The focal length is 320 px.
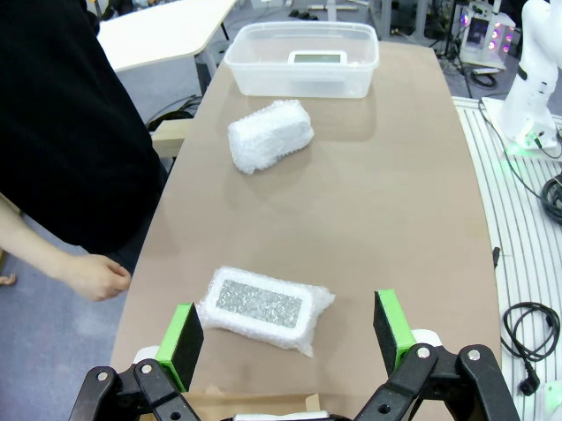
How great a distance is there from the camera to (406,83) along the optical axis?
69.4 cm

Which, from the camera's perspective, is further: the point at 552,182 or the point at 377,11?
the point at 377,11

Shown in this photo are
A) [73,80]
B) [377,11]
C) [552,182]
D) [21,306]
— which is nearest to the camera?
[73,80]

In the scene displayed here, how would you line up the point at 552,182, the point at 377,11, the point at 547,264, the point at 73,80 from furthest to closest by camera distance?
the point at 377,11 → the point at 552,182 → the point at 547,264 → the point at 73,80

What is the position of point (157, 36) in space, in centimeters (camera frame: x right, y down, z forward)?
(-45.4, -64.4, 100.8)

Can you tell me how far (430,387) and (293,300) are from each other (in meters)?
0.32

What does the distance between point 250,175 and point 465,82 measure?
2.13m

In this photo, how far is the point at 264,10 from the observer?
2.99 metres

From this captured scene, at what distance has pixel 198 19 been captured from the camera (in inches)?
40.87

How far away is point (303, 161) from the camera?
59.4cm

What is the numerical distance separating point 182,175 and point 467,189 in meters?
0.54

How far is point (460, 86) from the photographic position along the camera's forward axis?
6.307ft

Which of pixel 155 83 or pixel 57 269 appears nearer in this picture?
pixel 57 269

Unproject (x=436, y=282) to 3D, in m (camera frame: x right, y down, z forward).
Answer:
(0.236, 0.109, 0.441)

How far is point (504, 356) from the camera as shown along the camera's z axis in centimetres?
46.0

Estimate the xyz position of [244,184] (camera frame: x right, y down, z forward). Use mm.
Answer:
(-66, -46, 579)

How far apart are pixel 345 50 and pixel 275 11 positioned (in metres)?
2.82

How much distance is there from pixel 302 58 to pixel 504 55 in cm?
246.6

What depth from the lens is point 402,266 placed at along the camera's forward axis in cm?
46.3

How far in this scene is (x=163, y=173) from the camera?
2.666 feet

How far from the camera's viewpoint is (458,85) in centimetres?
193.2

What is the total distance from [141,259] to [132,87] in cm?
247.2

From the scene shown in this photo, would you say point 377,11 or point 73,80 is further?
point 377,11
